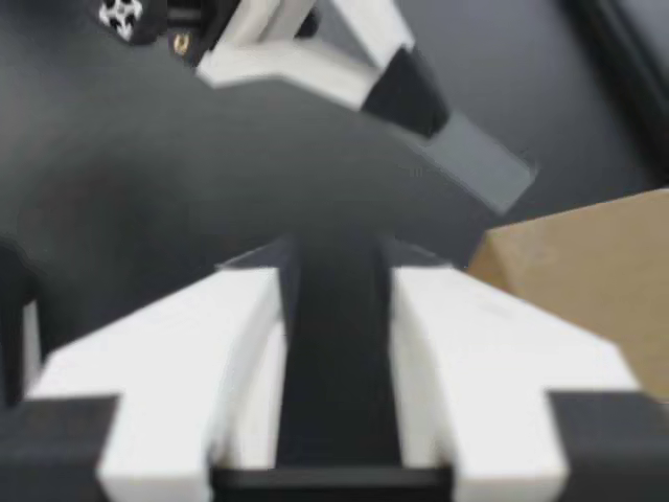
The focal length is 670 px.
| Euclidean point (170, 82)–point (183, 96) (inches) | 0.6 |
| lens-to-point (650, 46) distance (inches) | 17.0 |
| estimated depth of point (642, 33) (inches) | 17.4 |
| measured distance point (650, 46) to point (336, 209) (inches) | 9.2 |
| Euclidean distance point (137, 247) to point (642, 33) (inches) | 13.9 |
